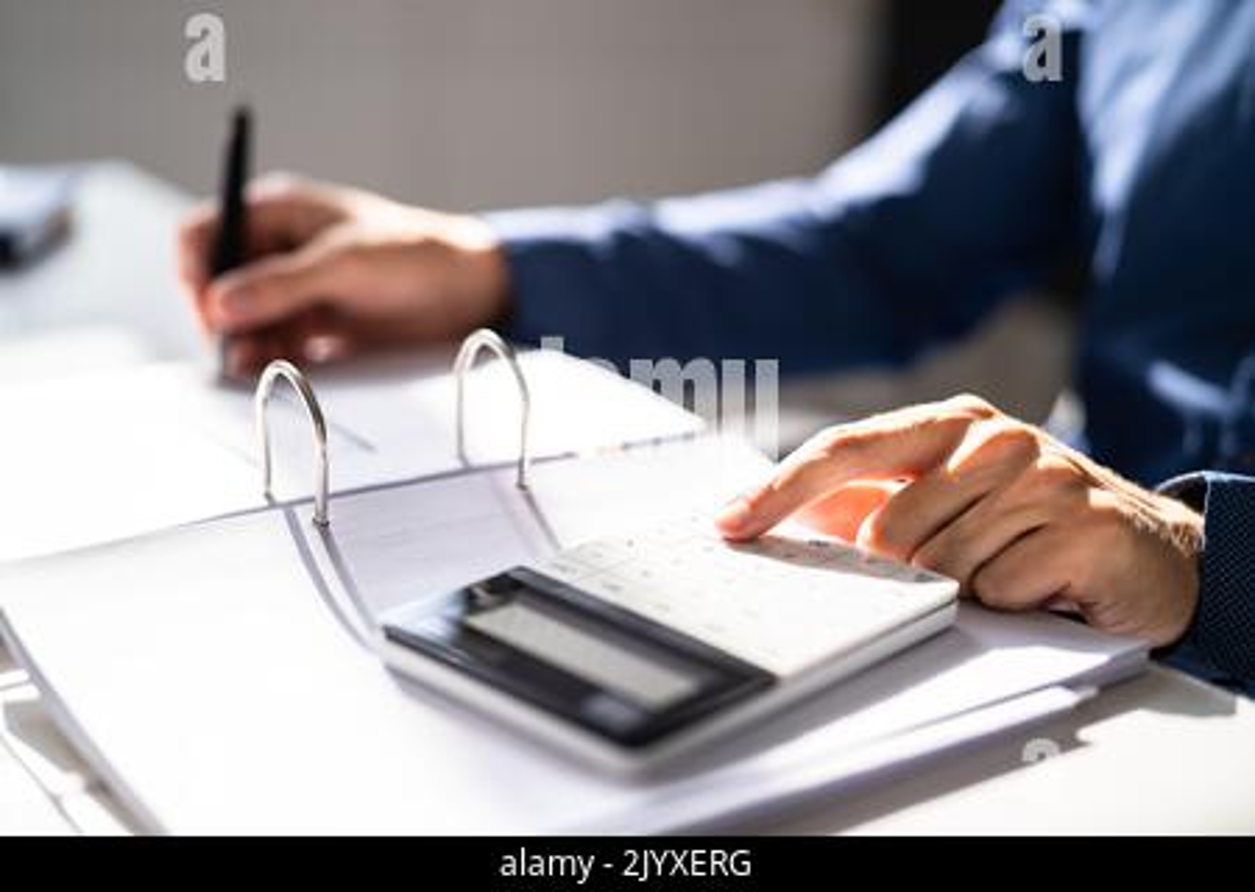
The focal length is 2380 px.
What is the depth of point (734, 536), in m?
0.742
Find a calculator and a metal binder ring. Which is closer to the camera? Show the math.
Calculator: pixel (662, 634), depth ~ 67.0 cm
Metal binder ring: pixel (313, 422), depth ~ 76.6 cm
Comparison: 67.0 < 76.6
Closer: calculator
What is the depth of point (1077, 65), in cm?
123.9
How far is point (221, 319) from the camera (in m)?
1.012
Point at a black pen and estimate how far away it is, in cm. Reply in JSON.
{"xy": [232, 213], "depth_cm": 106.8}
